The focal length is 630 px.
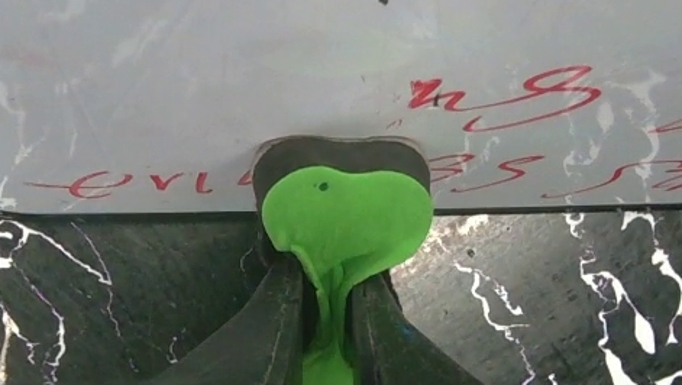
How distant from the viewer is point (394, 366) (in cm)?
8.3

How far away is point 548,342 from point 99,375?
0.147m

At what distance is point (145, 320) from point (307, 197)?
103 millimetres

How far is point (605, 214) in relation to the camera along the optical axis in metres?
0.213

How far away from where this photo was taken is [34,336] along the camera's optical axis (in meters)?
0.190

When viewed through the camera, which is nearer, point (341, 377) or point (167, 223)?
point (341, 377)

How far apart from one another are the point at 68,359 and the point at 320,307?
108mm

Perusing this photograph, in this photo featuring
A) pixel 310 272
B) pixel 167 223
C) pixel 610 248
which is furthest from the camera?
pixel 610 248

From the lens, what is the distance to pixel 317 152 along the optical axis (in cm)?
11.8

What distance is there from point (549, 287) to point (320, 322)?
114 mm

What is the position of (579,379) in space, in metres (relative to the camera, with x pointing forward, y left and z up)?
(0.214, -0.082, -0.065)

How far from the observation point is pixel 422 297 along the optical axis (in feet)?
0.676

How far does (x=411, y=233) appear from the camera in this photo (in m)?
0.123

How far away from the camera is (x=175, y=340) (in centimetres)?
19.6

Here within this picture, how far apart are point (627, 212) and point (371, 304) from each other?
0.139 m

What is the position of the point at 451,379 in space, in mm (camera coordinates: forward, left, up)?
(79, -14, -24)

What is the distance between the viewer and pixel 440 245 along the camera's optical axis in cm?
20.6

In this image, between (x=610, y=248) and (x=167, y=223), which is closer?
(x=167, y=223)

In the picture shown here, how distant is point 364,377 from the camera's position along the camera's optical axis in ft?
0.290

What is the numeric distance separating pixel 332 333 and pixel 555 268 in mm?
112

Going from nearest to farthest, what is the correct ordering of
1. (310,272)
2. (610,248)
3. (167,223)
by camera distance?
(310,272) → (167,223) → (610,248)

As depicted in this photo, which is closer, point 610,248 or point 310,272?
point 310,272

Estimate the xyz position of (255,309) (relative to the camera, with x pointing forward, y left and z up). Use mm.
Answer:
(109, 15, -20)
